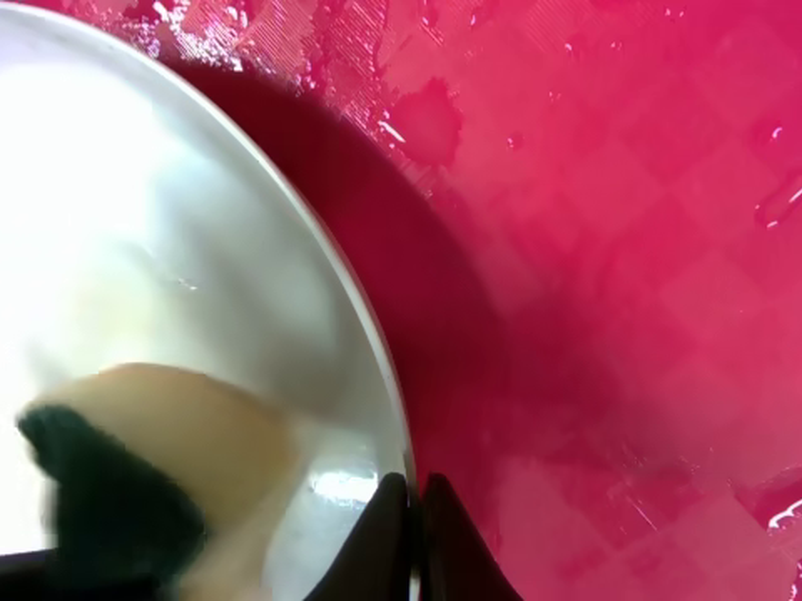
teleop check: sideways distance from claw to the white plate at (102, 217), in m?
From here, 0.070m to the left.
From where this photo was taken, how far away is the white plate at (102, 217), in m?
About 0.120m from the camera.
vertical gripper-frame offset to the white plate at (102, 217), in m?
Shift 0.038m up to line up.
